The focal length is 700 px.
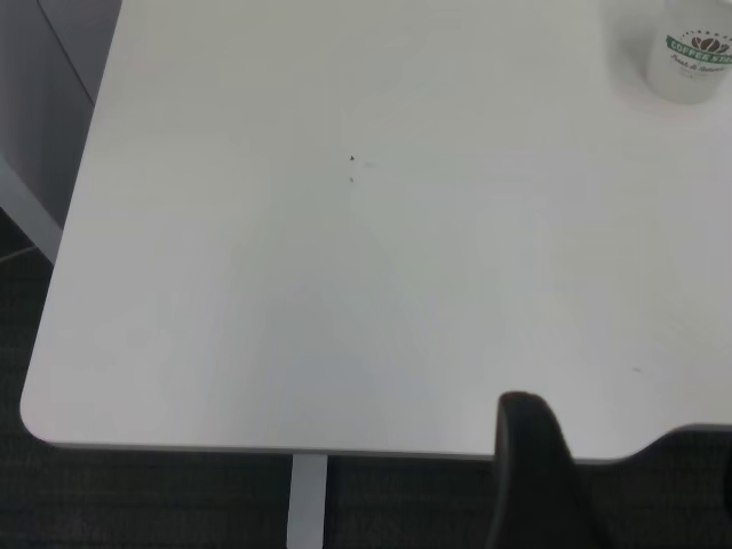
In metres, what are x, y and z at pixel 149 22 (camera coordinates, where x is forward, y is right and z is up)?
(0.657, -0.208, 0.243)

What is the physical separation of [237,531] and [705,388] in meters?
1.077

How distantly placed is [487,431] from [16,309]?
4.596ft

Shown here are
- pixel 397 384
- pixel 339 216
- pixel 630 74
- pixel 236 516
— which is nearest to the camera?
pixel 397 384

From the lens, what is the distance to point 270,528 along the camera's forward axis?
1.358 metres

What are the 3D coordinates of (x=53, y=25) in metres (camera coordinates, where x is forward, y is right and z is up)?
(0.752, -0.341, 0.274)

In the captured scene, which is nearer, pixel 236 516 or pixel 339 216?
pixel 339 216

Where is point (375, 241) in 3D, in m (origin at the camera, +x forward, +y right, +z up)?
(0.549, 0.002, 0.032)

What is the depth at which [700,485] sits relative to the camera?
137.7 centimetres

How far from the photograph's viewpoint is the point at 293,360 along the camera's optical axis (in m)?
0.508

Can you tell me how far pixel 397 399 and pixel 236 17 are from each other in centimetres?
39.4

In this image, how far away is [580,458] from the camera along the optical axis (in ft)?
1.552

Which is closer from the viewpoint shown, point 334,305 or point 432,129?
point 334,305

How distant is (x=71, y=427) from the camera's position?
0.492 metres

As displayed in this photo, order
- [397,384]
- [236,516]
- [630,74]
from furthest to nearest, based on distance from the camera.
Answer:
[236,516]
[630,74]
[397,384]

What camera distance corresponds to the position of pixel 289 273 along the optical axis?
538mm

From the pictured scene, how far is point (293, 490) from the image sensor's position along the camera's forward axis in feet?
4.470

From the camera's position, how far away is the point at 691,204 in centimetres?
55.5

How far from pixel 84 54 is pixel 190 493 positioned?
2.947ft

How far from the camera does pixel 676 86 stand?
592 mm

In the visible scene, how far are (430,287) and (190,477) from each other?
1.040 meters

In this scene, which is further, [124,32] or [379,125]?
[124,32]

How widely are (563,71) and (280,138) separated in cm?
25.3
